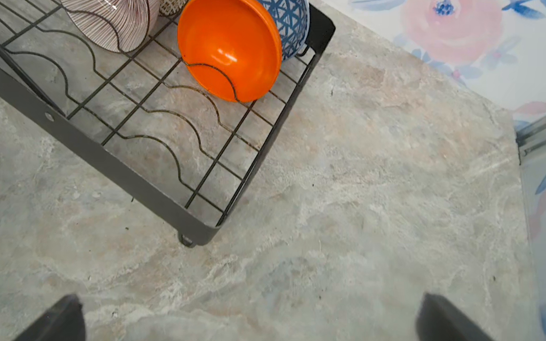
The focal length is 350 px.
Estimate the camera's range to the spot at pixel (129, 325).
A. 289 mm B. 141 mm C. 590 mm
A.

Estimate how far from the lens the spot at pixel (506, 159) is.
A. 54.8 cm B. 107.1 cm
A.

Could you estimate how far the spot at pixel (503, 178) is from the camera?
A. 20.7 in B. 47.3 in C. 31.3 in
A.

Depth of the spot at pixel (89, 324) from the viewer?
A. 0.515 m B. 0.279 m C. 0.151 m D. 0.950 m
B.

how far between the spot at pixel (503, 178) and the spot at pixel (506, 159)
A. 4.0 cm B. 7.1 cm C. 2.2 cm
A.

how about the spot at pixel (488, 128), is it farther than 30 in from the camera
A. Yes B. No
B.

